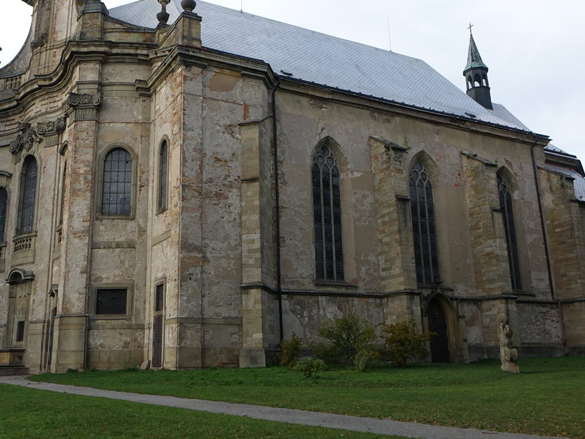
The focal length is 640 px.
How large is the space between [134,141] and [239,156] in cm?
473

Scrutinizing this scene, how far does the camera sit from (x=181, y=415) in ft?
33.6

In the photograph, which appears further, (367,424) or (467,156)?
(467,156)

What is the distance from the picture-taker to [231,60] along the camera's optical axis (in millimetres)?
22679

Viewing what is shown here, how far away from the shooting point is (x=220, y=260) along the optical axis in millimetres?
20878

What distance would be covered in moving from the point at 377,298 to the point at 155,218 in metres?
8.99

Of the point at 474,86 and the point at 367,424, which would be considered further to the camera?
the point at 474,86

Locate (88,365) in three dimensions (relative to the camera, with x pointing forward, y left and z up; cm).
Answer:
(2158, 695, -495)

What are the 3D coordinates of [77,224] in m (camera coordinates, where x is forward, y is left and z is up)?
(22.91, 7.87, -0.18)

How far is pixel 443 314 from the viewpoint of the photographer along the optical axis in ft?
89.0

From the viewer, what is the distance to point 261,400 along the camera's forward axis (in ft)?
41.4

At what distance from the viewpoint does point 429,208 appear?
28451mm

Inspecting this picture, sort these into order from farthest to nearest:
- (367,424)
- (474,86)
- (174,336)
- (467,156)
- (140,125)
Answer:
(474,86) → (467,156) → (140,125) → (174,336) → (367,424)

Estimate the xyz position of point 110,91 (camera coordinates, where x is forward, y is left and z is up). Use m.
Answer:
(24.29, 7.09, 5.01)

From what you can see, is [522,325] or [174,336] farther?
[522,325]

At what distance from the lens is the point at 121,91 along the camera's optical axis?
2436 cm

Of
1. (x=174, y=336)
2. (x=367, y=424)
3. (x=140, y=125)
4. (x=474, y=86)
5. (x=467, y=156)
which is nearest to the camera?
(x=367, y=424)

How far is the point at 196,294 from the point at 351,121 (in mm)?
10631

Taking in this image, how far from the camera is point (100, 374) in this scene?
66.2ft

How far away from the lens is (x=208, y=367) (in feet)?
64.8

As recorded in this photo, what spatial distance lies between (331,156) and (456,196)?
6.90 m

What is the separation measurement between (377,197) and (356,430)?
17909 millimetres

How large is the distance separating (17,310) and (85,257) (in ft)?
19.1
